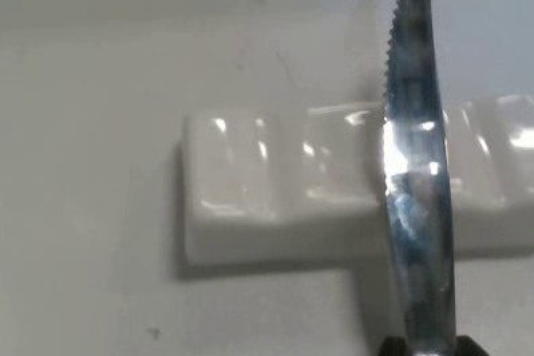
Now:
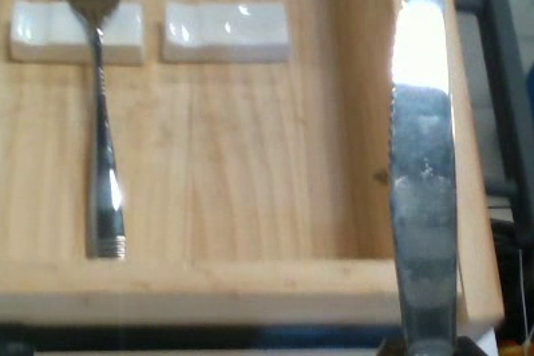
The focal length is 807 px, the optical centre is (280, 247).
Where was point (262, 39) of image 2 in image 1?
out of view
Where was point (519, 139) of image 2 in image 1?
out of view
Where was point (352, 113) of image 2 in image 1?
out of view
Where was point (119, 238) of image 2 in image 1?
out of view
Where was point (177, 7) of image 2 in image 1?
out of view
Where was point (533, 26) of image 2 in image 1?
out of view
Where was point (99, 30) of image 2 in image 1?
out of view
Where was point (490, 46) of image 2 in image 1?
out of view
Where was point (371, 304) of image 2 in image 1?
out of view
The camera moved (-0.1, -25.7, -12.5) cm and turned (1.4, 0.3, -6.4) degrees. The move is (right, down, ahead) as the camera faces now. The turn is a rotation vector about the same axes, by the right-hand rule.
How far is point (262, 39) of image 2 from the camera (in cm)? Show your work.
In image 1: out of view, so can't triangulate
Estimated depth ~ 48.6 cm
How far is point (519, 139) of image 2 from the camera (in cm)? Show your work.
In image 1: out of view, so can't triangulate
Estimated depth ~ 45.7 cm
